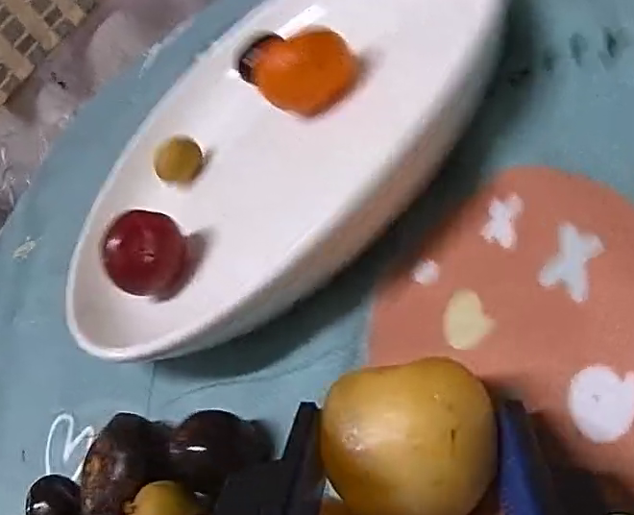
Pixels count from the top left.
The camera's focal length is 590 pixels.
[INFO] the yellow pear-like fruit at pixel (408, 446) z-depth: 0.109 m
[INFO] pixel (597, 254) z-depth: 0.135 m
[INFO] pixel (187, 457) z-depth: 0.174 m
[INFO] pixel (417, 393) z-depth: 0.114 m
